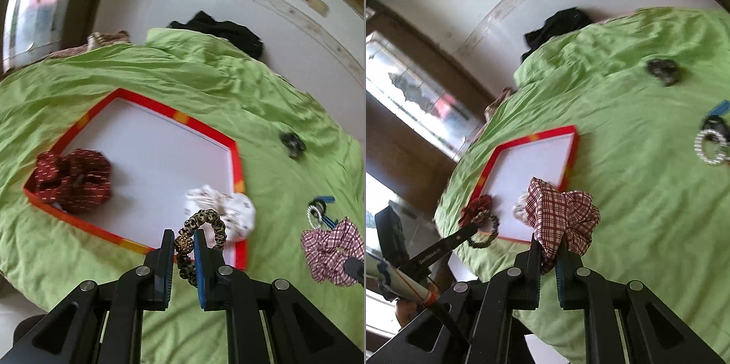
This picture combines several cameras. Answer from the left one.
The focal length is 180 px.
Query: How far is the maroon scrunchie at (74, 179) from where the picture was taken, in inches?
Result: Around 6.6 inches.
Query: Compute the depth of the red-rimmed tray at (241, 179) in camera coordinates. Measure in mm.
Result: Around 292 millimeters.
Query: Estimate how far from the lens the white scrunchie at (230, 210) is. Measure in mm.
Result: Around 220 millimeters.
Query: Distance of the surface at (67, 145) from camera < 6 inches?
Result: No.
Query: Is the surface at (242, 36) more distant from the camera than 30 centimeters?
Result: Yes.
